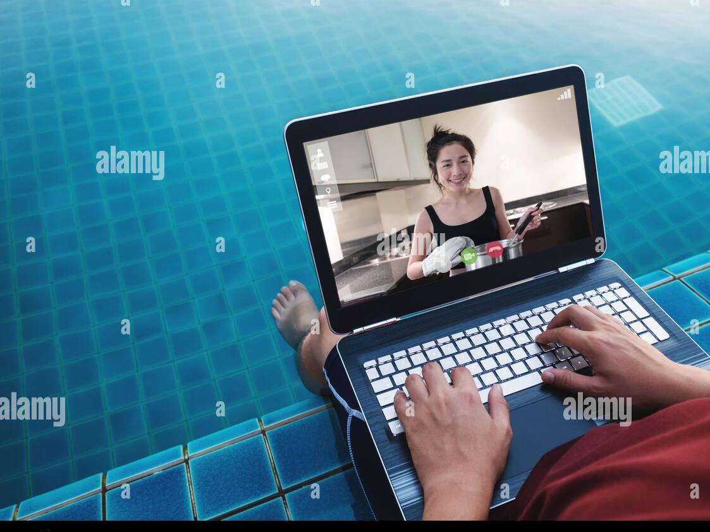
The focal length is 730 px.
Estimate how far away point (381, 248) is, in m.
0.855
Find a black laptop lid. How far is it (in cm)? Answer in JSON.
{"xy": [399, 186], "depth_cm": 88.3}
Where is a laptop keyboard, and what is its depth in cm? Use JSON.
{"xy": [506, 350], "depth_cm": 82.3}
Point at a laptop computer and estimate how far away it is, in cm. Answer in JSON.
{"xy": [485, 282], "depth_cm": 89.7}
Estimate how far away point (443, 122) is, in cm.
86.0
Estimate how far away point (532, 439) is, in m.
0.742
